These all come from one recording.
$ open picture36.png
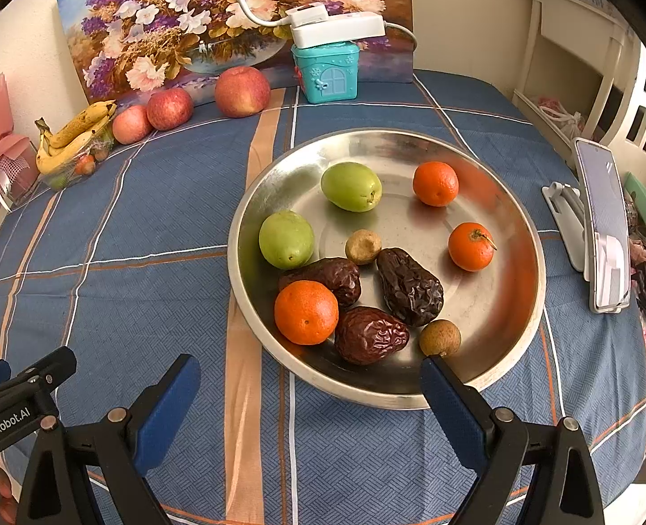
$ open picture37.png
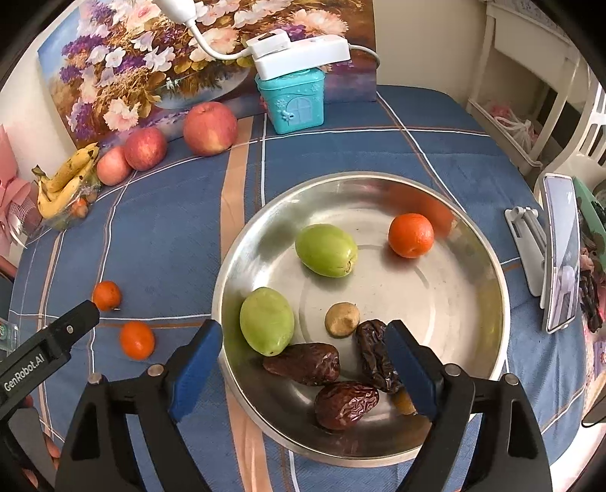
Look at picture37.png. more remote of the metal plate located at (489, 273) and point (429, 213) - point (429, 213)
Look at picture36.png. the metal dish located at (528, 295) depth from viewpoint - 0.151 metres
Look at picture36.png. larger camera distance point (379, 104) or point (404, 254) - point (379, 104)
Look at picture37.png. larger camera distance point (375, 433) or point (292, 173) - point (292, 173)
